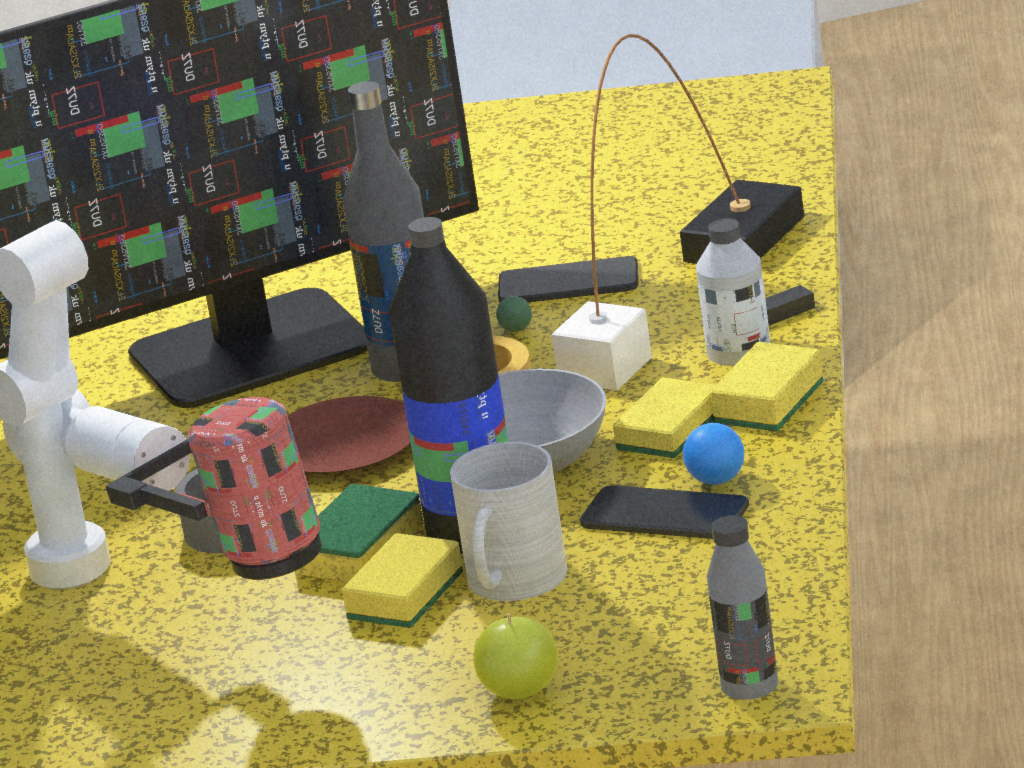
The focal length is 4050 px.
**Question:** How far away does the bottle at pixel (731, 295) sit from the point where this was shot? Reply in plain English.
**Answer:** In camera coordinates, the bottle at pixel (731, 295) has a depth of 3.91 m.

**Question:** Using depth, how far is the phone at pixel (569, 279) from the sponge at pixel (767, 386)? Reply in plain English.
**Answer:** The actual distance between the phone at pixel (569, 279) and the sponge at pixel (767, 386) is close to 0.39 m.

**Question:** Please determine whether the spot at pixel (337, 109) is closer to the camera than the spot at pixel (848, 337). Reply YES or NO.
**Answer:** YES

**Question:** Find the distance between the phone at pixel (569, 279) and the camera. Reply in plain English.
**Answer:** The distance from the camera to the phone at pixel (569, 279) comes out to 4.15 m.

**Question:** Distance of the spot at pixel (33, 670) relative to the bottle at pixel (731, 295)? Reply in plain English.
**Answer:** In the real scene, the bottle at pixel (731, 295) and the spot at pixel (33, 670) are separated by 0.78 m, point to point.

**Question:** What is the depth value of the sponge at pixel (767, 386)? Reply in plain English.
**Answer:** The z-distance from the camera to the sponge at pixel (767, 386) is 3.82 m.

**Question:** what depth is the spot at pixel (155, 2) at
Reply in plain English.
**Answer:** The spot at pixel (155, 2) is at a depth of 3.93 m.

